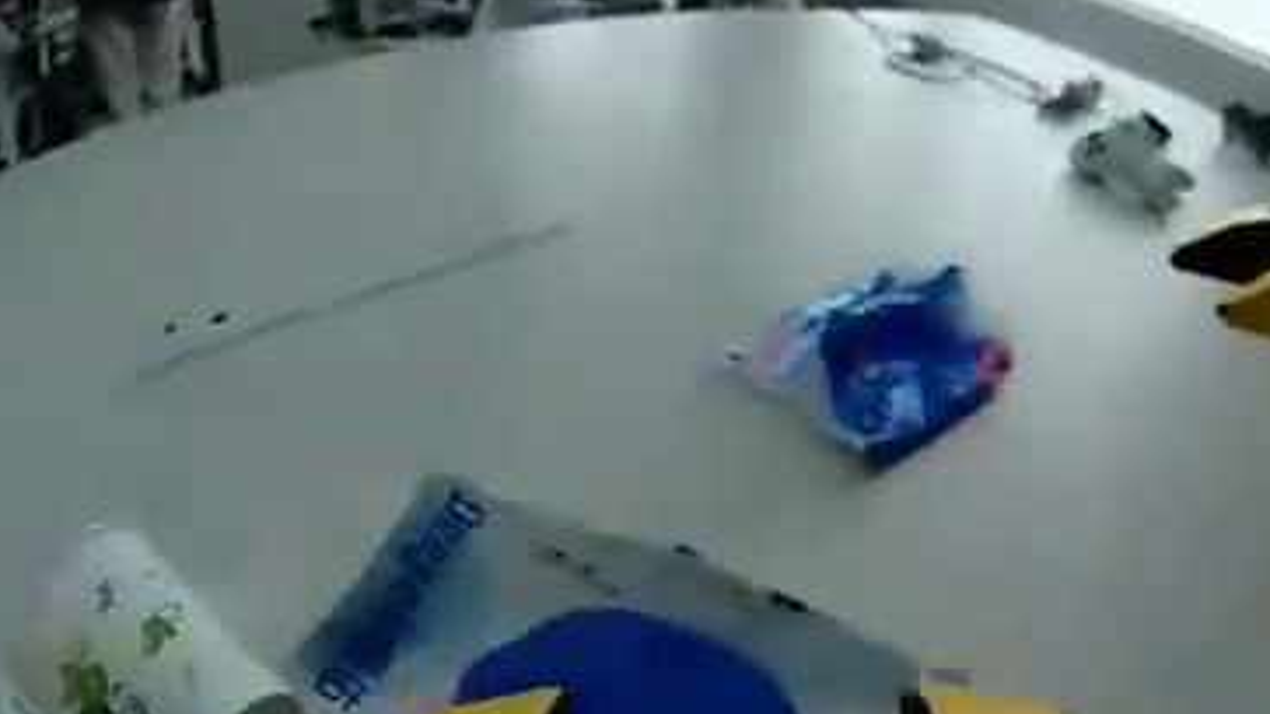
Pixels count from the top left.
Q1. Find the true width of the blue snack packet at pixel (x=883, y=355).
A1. Looks like 8.1 cm.

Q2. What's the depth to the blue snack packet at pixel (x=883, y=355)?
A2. Maybe 36.1 cm.

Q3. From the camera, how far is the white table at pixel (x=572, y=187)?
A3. 52.4 cm from the camera.

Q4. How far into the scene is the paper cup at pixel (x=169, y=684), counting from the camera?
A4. The depth is 14.2 cm.

